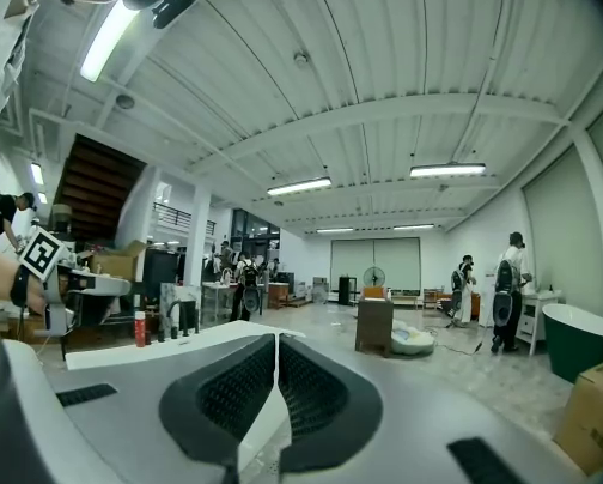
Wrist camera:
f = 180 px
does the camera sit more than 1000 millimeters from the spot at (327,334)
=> Yep.
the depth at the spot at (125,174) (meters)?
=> Roughly 2.129 meters from the viewpoint.
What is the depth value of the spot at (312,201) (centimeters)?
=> Close to 436.6 centimeters.
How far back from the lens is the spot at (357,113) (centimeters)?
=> The camera is 174.5 centimeters from the spot at (357,113).
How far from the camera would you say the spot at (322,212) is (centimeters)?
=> 522.7 centimeters, roughly.
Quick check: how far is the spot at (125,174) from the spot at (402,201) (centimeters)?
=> Around 591.4 centimeters.
